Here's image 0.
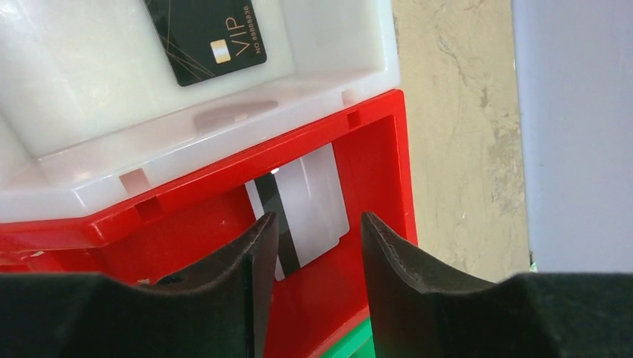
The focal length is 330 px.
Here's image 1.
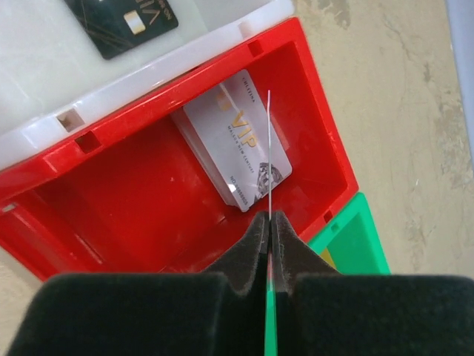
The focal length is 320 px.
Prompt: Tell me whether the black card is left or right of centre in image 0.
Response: Left.

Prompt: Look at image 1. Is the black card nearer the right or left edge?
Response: Left.

